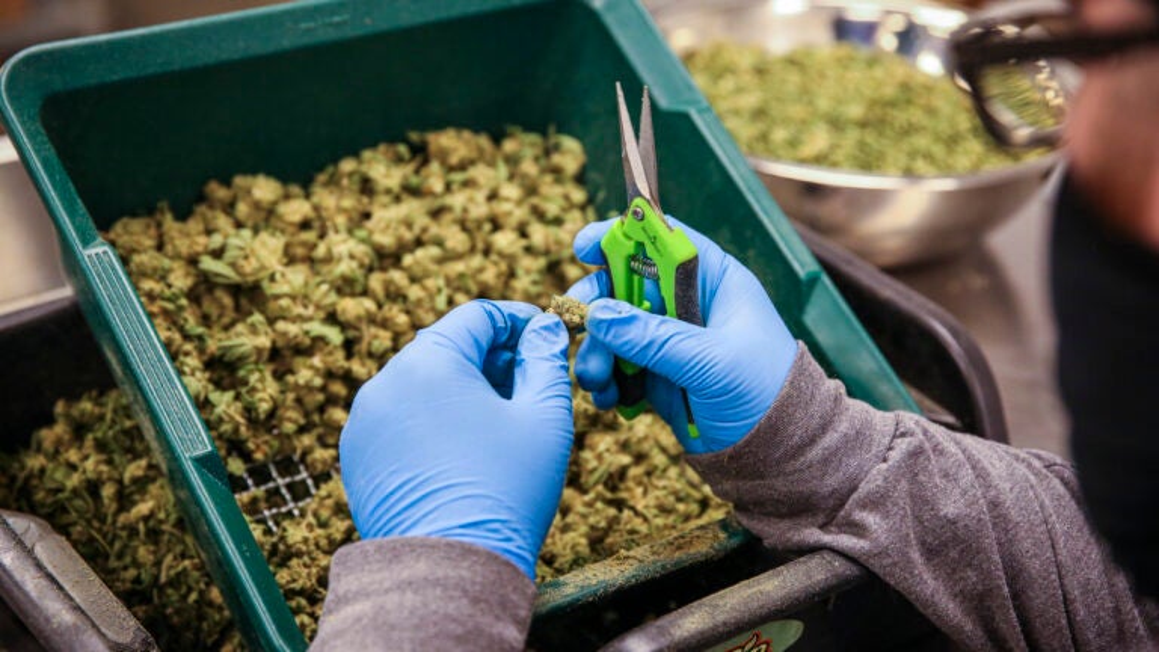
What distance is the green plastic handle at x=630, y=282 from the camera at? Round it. roughly 66 centimetres
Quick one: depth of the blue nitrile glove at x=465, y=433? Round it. roughly 60 centimetres
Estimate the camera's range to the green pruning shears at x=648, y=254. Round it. roughly 63 centimetres
